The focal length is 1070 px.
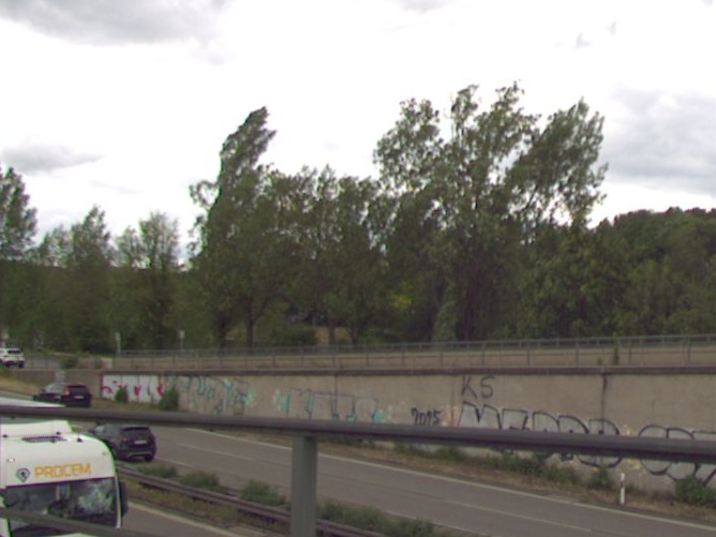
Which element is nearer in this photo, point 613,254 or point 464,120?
point 613,254

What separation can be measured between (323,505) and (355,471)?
14509mm

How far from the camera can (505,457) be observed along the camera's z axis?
43.4 meters

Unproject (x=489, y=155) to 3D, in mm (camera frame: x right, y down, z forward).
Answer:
(7921, -6564, 63875)

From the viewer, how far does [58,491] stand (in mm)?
23121

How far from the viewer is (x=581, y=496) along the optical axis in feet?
127

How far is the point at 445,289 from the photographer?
71.1 metres

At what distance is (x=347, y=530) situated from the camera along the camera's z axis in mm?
28466

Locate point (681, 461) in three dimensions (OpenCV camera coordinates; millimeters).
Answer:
(11639, 6738, 37213)

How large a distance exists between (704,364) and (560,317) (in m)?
9.95

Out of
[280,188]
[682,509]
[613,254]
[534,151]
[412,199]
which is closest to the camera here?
[682,509]

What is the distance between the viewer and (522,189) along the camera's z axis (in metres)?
62.7

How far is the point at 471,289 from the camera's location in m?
67.1

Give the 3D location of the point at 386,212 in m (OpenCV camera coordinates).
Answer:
(1.87, -3.43, 68.25)

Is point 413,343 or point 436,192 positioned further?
point 413,343

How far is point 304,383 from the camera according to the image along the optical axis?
54.1 m

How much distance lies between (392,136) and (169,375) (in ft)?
65.8

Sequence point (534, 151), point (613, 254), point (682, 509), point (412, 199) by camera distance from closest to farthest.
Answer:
point (682, 509)
point (613, 254)
point (534, 151)
point (412, 199)

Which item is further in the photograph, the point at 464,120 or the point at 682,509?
the point at 464,120

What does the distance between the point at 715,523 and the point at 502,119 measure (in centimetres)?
3349

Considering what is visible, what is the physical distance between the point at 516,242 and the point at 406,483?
80.2ft

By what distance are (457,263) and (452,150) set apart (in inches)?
533

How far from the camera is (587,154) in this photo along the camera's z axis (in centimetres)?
6454
